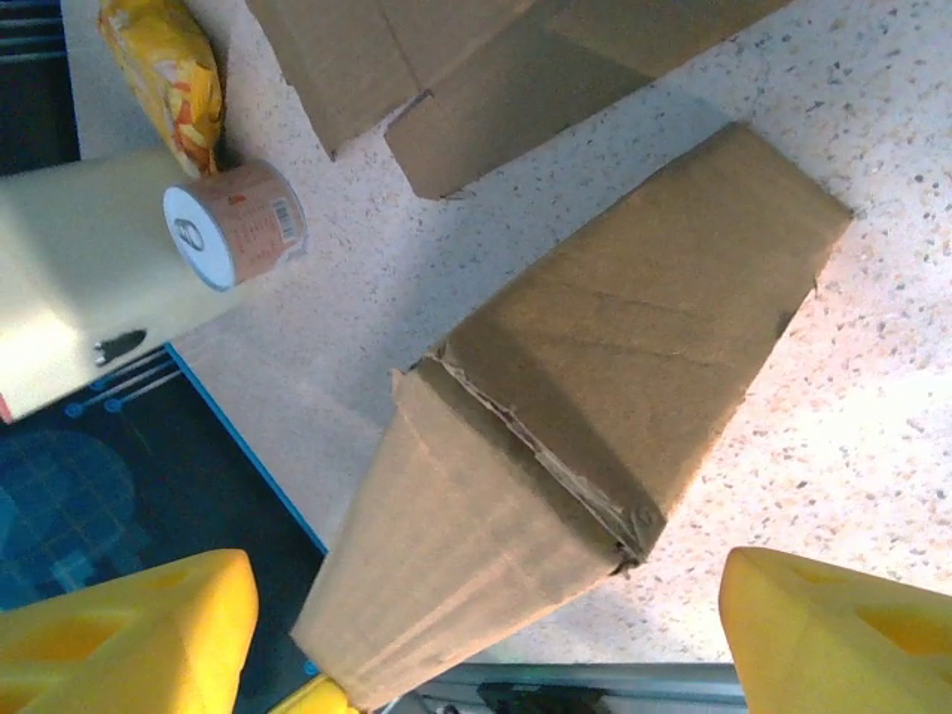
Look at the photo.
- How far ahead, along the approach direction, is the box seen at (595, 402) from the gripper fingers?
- around 4.0 centimetres
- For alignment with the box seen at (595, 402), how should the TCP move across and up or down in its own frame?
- 2.4 centimetres to the right, 0.9 centimetres up
